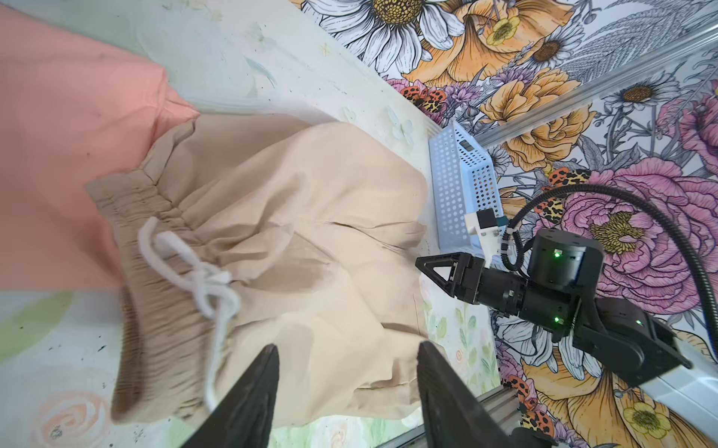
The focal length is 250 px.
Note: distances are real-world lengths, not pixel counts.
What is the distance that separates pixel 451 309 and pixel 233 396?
61.0cm

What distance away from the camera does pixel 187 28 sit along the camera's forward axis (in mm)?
334

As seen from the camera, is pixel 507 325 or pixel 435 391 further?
pixel 507 325

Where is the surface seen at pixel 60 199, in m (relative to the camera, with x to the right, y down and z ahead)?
(-0.232, -0.012, 0.201)

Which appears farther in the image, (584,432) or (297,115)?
(584,432)

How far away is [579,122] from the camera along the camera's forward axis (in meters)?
0.719

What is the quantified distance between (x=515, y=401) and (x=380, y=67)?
91.0 cm

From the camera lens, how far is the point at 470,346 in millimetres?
603

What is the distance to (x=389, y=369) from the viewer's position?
359 mm

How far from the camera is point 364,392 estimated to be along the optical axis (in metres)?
0.337

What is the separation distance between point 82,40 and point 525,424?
42.69 inches

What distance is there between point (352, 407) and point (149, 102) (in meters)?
0.401

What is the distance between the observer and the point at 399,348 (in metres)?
0.381

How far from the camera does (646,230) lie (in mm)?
586

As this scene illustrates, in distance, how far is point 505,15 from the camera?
533 mm

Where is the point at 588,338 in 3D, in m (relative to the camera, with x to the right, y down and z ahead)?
(0.283, 0.136, 0.299)

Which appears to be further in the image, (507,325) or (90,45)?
(507,325)

